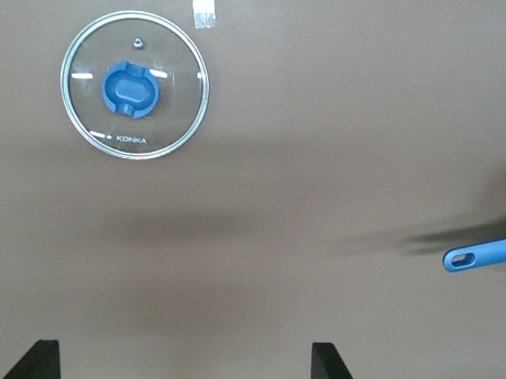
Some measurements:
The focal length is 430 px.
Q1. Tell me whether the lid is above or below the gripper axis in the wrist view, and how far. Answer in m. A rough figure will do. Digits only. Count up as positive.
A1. +0.16

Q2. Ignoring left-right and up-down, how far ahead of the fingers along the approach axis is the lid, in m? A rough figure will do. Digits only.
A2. 0.32

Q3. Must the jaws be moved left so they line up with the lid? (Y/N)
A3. Y

